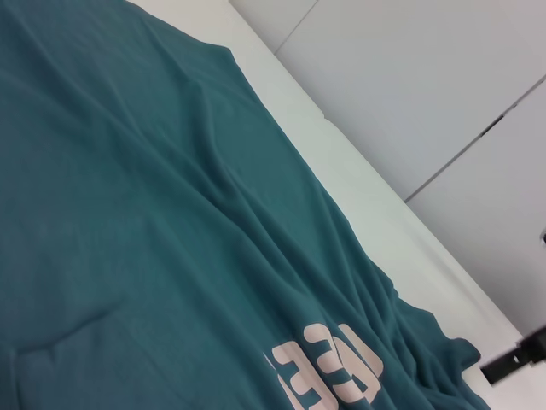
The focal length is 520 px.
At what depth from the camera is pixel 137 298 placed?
0.912ft

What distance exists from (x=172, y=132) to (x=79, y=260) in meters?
0.20

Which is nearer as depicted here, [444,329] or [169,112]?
[169,112]

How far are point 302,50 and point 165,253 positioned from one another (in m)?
0.76

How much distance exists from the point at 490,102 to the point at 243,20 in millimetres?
481

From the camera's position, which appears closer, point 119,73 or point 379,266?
point 119,73

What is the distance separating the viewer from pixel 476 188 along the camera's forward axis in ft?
2.82

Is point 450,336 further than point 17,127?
Yes

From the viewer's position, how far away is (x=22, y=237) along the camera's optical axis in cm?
25.7

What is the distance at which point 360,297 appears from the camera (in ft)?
1.53

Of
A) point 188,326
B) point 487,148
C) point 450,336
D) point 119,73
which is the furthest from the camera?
point 487,148

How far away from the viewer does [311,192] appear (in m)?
0.58

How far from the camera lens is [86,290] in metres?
0.26

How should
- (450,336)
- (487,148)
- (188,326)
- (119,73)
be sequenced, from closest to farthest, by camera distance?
(188,326) < (119,73) < (450,336) < (487,148)

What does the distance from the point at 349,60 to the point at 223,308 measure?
0.73 metres

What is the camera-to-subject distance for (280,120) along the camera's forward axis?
28.23 inches

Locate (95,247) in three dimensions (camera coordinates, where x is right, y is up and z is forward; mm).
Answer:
(-94, -21, 287)

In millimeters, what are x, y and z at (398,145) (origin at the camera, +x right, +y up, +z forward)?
(230, 111, 914)

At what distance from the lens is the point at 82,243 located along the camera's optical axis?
11.08 inches

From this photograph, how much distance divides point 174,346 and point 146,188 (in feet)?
0.41

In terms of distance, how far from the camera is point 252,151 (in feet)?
1.80

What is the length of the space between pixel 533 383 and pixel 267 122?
471mm

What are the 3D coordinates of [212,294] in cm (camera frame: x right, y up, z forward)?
(-3.4, -5.3, 32.4)
